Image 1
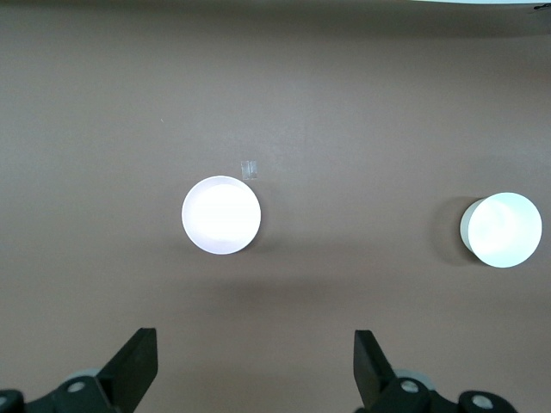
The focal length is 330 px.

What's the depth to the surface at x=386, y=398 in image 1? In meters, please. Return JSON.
{"answer_m": 0.099}

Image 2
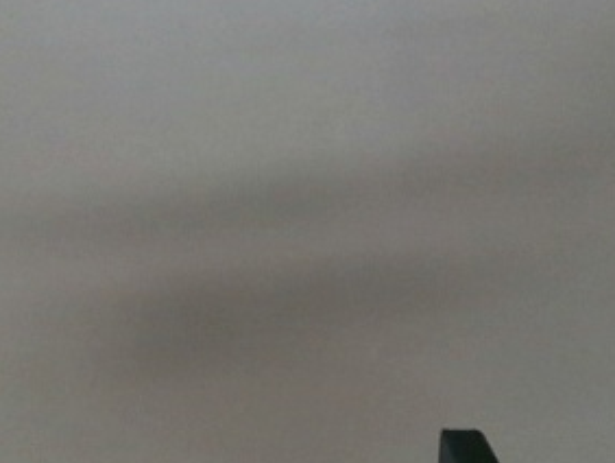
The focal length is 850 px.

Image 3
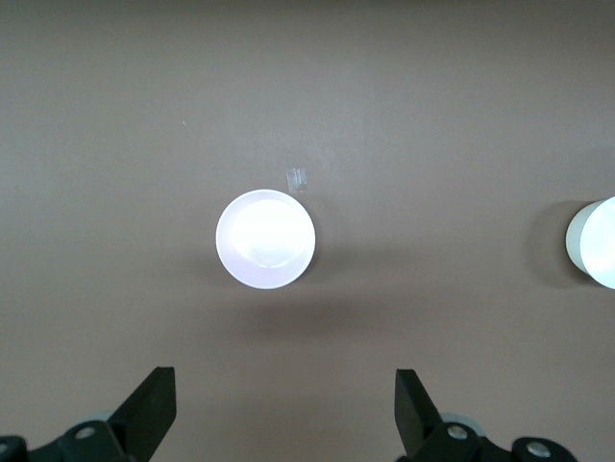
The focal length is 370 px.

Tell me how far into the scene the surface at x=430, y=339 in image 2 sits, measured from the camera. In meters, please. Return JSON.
{"answer_m": 0.610}

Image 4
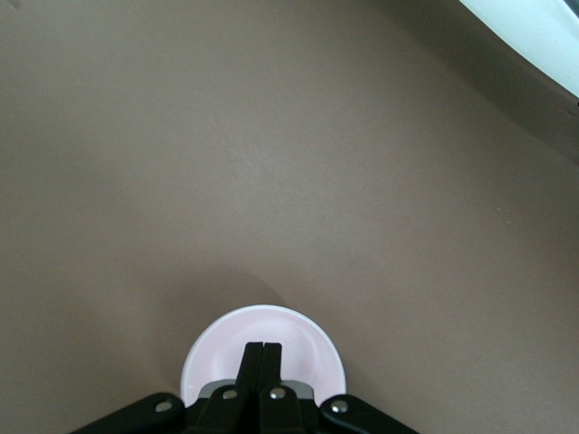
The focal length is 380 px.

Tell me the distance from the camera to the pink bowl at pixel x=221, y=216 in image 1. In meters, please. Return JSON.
{"answer_m": 0.548}

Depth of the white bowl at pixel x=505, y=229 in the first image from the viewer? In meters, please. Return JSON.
{"answer_m": 0.552}

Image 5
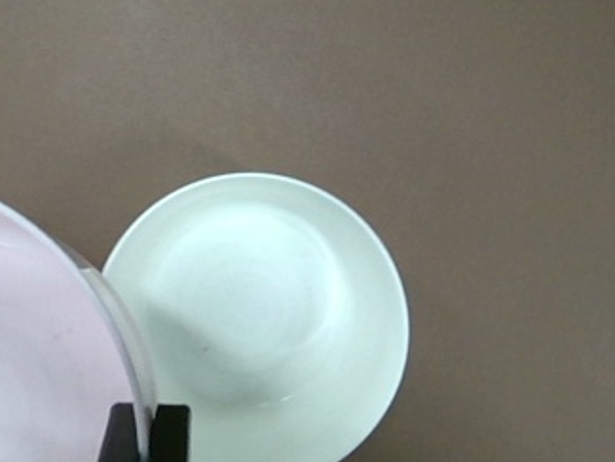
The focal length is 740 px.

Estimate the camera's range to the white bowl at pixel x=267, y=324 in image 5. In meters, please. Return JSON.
{"answer_m": 0.316}

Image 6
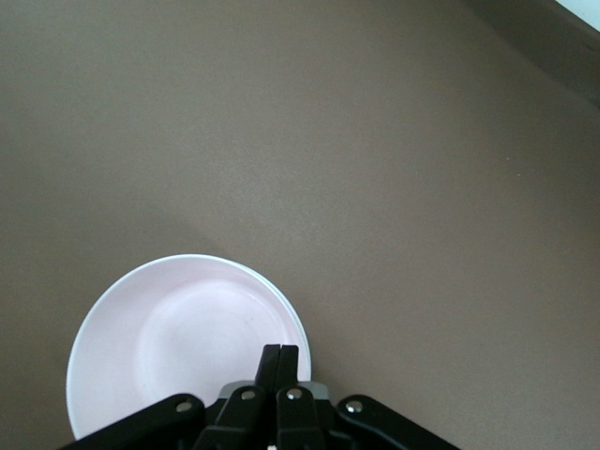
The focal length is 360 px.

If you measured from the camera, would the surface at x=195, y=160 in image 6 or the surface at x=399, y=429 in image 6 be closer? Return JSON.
{"answer": "surface at x=399, y=429 in image 6"}

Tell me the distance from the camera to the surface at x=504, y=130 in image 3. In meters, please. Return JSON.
{"answer_m": 0.477}

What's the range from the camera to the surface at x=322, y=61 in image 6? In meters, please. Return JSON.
{"answer_m": 0.258}

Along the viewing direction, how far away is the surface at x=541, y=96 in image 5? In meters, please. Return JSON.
{"answer_m": 0.333}

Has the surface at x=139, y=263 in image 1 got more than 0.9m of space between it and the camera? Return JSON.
{"answer": false}

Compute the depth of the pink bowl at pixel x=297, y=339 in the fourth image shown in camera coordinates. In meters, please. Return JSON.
{"answer_m": 0.311}

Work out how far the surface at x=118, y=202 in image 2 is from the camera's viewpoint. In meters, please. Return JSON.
{"answer_m": 0.576}

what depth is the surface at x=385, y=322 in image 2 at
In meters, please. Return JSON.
{"answer_m": 0.605}

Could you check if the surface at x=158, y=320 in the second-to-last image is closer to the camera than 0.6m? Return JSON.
{"answer": true}

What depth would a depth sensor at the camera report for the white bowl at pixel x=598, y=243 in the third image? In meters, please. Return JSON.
{"answer_m": 0.482}

